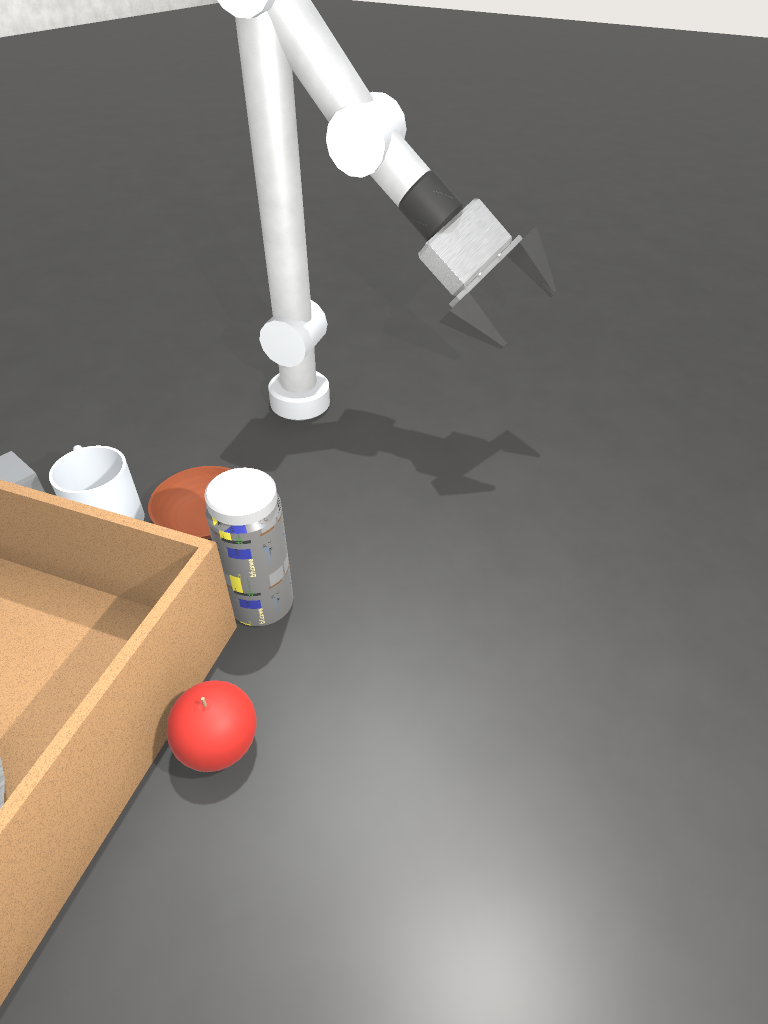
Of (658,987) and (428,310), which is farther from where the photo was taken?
(428,310)

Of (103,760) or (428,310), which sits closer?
(103,760)

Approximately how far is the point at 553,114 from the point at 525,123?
16.7cm

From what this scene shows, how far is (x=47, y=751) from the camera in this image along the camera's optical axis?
387 mm

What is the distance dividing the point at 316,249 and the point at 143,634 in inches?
39.14

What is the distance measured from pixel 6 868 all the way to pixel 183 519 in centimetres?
38.4

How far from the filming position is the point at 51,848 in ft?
1.32

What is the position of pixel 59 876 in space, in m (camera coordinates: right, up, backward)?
(-0.218, -0.245, -0.419)

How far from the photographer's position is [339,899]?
43.8cm

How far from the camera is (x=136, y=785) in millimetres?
489

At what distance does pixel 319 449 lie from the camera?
0.79 metres

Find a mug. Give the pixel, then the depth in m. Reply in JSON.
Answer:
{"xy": [94, 474], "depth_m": 0.687}

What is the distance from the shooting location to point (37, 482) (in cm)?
67.7

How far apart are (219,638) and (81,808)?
0.579 feet

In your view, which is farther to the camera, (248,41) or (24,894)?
(248,41)

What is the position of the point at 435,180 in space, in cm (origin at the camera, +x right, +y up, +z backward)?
(5.1, 33.1, -62.3)

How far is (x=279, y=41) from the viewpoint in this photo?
56.5cm

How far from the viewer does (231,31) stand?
311.2cm
